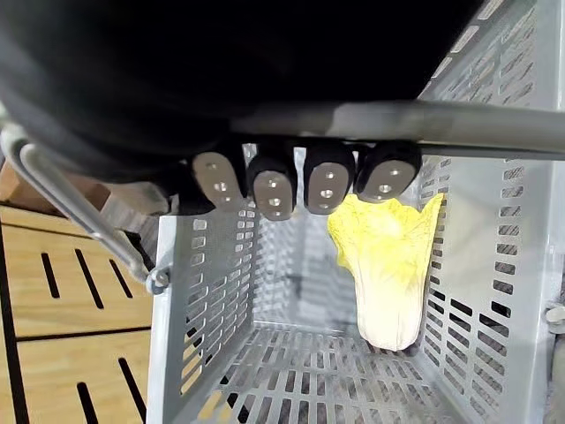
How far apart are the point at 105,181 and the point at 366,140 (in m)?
0.068

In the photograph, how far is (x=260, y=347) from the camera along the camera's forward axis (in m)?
0.298

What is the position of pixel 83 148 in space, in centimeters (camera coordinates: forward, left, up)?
(5.5, 4.0, 1.5)

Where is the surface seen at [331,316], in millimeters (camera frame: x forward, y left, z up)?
(340, -72, -120)

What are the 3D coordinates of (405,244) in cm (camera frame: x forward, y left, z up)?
(27.7, -13.6, -2.3)

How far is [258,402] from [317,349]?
0.309 feet

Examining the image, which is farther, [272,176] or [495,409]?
[495,409]

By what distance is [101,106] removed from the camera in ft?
0.160

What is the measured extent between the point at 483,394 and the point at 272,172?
0.726 ft

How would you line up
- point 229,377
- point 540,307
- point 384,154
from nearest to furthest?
point 384,154 < point 540,307 < point 229,377

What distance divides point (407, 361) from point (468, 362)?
0.086 metres

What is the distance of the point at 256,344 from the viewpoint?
303 millimetres

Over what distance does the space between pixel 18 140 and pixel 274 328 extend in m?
0.321

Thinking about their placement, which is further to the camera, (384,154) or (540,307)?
(540,307)

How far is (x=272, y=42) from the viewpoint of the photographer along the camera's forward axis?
5.0cm

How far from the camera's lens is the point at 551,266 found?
0.126m

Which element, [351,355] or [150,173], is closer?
[150,173]

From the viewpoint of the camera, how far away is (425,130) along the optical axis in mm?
63

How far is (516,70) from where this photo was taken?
15.0cm

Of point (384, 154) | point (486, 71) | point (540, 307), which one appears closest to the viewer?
point (384, 154)

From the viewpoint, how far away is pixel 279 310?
0.354 metres

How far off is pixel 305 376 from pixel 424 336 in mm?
126

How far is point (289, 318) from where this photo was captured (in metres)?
0.351
